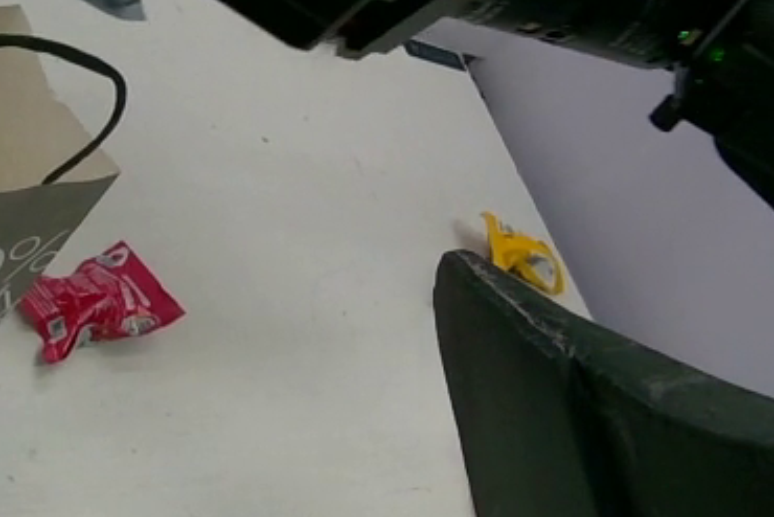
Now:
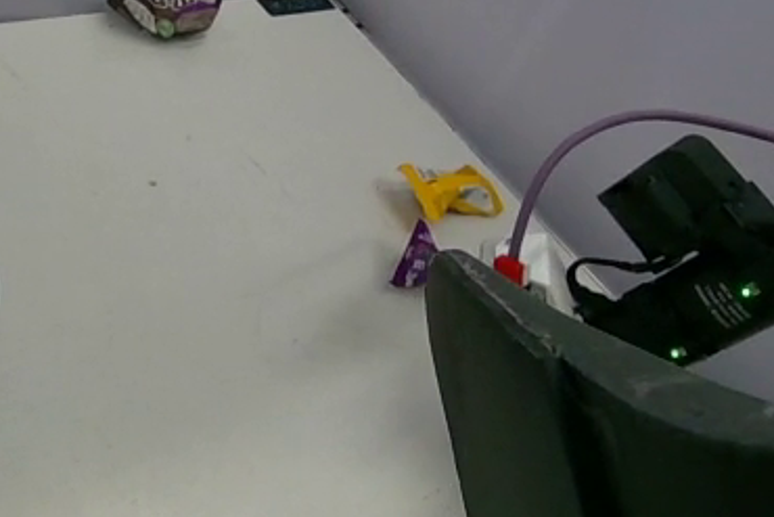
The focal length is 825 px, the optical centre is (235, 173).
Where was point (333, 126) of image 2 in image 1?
[434, 162]
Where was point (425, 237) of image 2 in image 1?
hidden
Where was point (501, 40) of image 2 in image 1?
[610, 145]
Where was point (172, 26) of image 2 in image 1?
hidden
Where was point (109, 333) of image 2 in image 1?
[192, 238]
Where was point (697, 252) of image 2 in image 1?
moved
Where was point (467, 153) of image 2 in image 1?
[545, 233]
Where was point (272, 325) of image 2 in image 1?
[330, 293]
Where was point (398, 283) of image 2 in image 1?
hidden
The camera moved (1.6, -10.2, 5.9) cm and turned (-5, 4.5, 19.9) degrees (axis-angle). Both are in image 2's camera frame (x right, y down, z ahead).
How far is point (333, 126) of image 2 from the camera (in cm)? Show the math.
Match in image 1: (434, 162)
Lens distortion: small
Without the rotation = (434, 162) rotated by (5, -4.5, -19.9) degrees = (341, 36)
Parallax in y = 36 − 126 = -90 px
Pixels from centre = 36 − 173 = -137 px
Depth = (focal length × move down − pixels from centre × move ahead) / parallax = (825 × (-10.2) − (-137) × 5.9) / (-90) = (-8415 − (-808.3)) / (-90) = -7606.7 / (-90) = 84.5 cm
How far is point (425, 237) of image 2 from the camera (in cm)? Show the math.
Match in image 1: hidden, so can't triangulate
Estimated depth ≈ 71.9 cm
